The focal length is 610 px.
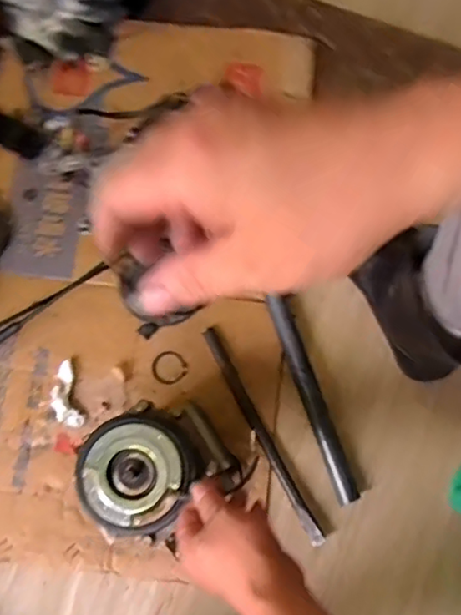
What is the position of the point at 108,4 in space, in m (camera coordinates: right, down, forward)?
(-0.156, -0.390, 0.809)

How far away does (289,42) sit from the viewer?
31.52 inches

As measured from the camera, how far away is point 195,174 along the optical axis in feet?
0.712

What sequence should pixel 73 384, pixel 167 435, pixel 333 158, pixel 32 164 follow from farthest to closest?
pixel 32 164 → pixel 73 384 → pixel 167 435 → pixel 333 158

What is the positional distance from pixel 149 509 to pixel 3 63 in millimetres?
621

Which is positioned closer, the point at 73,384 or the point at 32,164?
the point at 73,384

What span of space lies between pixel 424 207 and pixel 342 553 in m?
0.548

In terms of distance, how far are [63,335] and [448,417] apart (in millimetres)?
474

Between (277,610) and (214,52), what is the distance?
2.203 ft

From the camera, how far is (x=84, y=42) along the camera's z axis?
804 millimetres

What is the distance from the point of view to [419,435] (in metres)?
0.718

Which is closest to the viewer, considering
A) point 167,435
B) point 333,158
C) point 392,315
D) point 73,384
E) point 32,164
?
point 333,158

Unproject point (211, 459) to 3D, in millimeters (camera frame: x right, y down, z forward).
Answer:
(-18, 148, 583)

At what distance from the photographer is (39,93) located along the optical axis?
32.07 inches

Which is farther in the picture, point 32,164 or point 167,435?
point 32,164

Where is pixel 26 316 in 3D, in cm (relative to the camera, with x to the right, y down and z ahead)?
(-23.3, 1.1, 69.5)

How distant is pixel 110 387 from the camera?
0.711m

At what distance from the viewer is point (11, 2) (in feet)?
2.620

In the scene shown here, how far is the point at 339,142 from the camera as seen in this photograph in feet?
0.691

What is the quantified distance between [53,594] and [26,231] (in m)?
0.430

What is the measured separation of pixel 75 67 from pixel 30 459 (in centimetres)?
50.2

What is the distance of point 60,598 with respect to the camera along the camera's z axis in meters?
0.665

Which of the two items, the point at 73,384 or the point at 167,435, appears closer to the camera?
the point at 167,435
